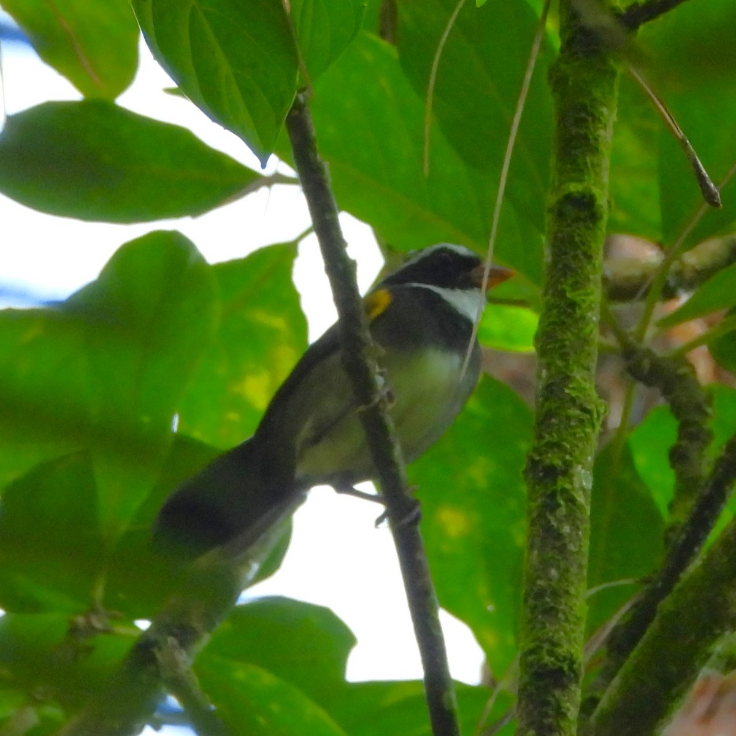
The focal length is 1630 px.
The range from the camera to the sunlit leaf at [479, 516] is 600 millimetres.
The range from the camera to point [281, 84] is 376 millimetres.
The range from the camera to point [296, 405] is 698 millimetres.
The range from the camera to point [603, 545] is 580 millimetres.
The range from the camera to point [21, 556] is 288 millimetres.
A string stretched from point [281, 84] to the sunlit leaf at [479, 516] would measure 262 millimetres.
